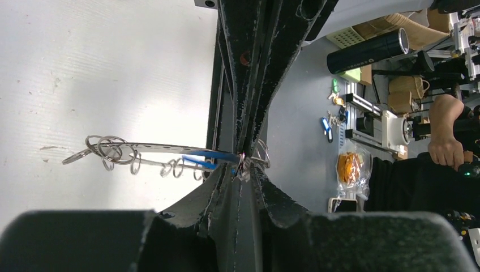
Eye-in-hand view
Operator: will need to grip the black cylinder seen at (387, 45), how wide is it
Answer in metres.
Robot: 0.065 metres.
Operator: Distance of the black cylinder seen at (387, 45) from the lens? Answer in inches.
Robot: 25.8 inches.
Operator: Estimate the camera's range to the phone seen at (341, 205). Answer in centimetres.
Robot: 74.3 centimetres.
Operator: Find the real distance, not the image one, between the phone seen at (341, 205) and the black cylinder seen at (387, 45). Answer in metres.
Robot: 0.471 metres.
